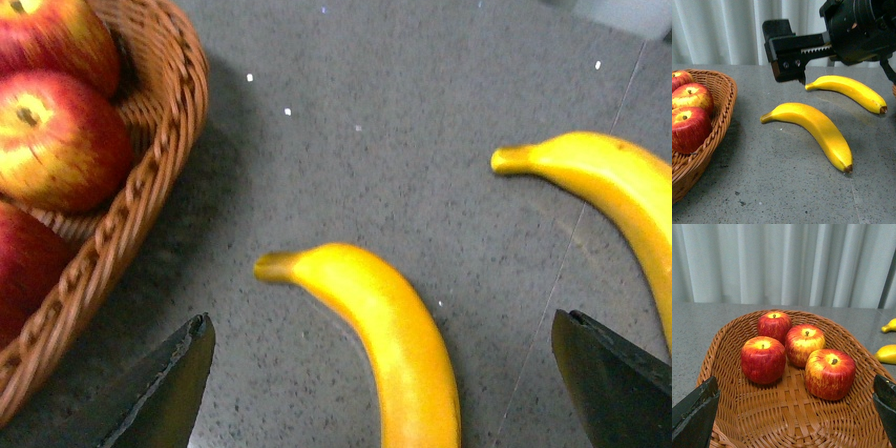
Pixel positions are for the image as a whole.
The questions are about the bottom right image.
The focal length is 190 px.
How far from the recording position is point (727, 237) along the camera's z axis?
23.02 inches

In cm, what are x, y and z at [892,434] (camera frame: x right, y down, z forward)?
(5.0, 4.6, 8.7)

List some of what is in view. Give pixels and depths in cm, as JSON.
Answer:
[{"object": "apple basket", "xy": [719, 345], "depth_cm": 30.0}]

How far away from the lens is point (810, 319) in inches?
16.10

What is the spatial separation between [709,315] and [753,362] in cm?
36.1

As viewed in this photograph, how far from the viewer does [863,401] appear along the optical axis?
24.9 cm

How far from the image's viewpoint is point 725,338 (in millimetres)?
328

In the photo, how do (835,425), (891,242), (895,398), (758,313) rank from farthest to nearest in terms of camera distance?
(891,242)
(758,313)
(835,425)
(895,398)

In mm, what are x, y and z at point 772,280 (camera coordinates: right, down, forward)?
(-42, -195, 653)

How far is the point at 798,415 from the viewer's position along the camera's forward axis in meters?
0.25

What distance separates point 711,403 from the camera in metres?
0.09

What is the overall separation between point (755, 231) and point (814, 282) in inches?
9.53

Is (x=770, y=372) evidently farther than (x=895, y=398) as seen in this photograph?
Yes

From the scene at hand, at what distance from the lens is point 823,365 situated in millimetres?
249

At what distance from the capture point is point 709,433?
0.281 ft

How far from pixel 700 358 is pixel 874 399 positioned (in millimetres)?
341

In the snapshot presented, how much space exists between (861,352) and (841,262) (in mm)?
412

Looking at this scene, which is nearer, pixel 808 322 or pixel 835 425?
pixel 835 425
